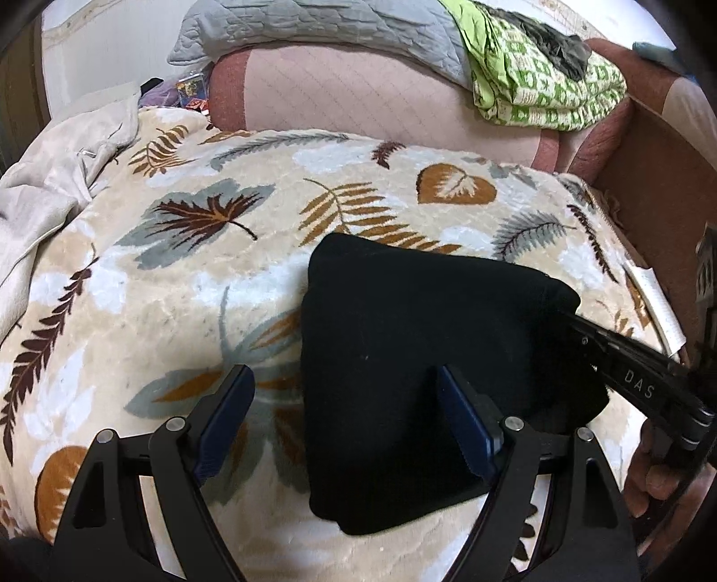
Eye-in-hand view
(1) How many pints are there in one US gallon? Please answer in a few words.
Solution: Eight pints
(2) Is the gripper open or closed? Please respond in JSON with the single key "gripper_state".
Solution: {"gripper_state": "open"}
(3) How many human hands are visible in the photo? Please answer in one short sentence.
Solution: One human hand is visible.
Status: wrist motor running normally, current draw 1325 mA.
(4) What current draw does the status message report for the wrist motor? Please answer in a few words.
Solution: 1325 mA
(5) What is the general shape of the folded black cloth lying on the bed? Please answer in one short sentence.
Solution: The folded black cloth is roughly rectangular.
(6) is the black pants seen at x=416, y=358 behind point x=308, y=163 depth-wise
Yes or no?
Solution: no
